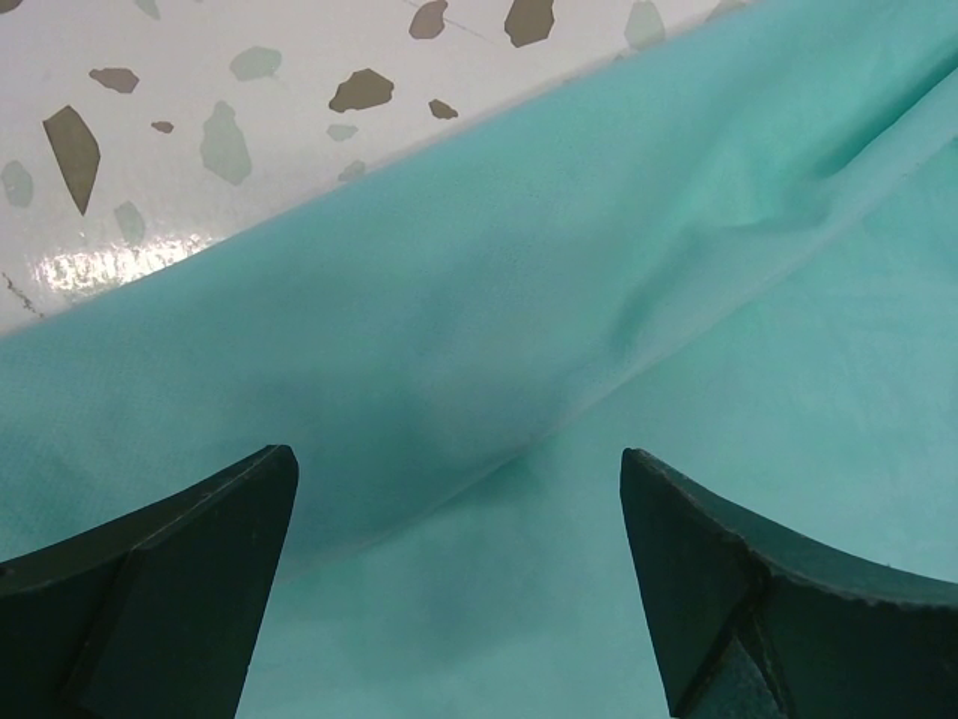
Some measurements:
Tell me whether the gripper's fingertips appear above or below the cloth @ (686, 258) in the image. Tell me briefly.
In the image, the gripper's fingertips are below the cloth @ (686, 258).
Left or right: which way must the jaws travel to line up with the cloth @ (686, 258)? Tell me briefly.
For the cloth, it's right.
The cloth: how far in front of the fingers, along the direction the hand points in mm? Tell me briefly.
The cloth is 79 mm ahead.
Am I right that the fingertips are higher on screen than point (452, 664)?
Yes.
